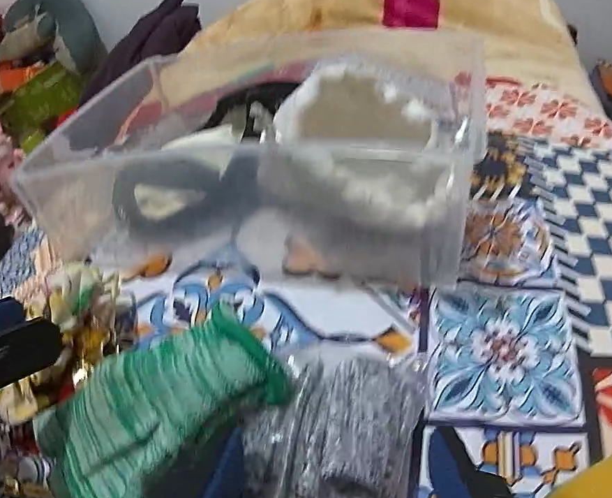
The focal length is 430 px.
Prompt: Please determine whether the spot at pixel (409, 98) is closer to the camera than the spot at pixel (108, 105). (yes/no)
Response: yes

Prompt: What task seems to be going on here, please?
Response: Possibly sorting items into a bin

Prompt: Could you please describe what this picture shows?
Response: A clear plastic bin holding a few items sits on a colorful patterned cloth, with a green striped knitted item and a grey item in clear plastic in front of it.

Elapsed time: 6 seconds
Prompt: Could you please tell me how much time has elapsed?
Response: The elapsed time is 6 seconds.

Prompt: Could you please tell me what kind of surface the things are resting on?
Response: A colorful tile-patterned cloth

